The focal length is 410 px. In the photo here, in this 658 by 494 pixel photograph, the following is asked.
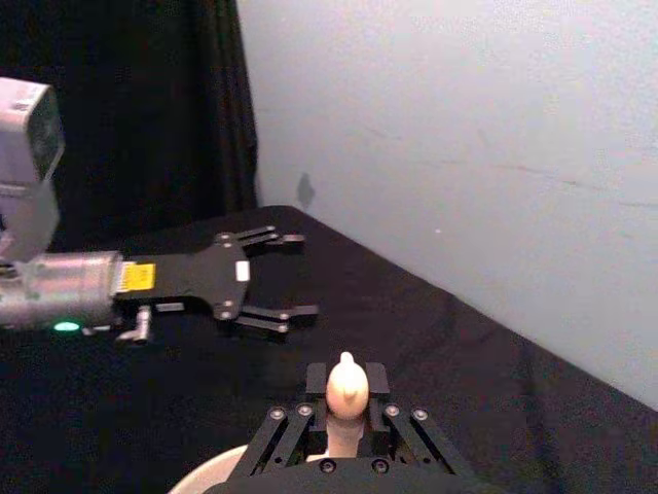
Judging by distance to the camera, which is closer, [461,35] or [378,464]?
[378,464]

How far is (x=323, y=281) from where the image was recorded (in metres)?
0.56

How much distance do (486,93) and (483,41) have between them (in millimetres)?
49

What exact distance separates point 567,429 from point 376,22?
48.9cm

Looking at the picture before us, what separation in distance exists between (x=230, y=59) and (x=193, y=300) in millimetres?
685

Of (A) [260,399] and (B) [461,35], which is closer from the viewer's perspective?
(A) [260,399]

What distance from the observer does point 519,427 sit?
1.094 ft

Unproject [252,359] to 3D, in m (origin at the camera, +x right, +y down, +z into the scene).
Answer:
(-0.077, 0.117, 0.421)

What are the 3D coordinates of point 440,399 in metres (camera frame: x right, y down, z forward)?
(0.102, 0.137, 0.363)

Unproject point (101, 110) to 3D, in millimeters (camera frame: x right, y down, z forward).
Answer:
(-431, -262, 768)

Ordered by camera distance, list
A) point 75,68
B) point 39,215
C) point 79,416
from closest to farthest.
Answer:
point 39,215 → point 79,416 → point 75,68

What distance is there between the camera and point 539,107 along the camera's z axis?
0.37 meters

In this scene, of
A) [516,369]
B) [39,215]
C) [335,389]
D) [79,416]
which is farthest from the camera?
[516,369]

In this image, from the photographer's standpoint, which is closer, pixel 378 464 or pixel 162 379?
pixel 378 464

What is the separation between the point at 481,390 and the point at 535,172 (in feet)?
0.70

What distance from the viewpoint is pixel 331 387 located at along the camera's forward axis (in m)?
0.14

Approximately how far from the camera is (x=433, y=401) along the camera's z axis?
361 millimetres

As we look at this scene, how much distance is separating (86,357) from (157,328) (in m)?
0.08

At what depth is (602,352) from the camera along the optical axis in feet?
1.25

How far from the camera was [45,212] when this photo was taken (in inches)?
9.57

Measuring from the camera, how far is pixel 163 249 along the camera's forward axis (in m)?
0.69

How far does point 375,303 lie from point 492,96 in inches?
10.51

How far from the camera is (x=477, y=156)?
44.0 centimetres
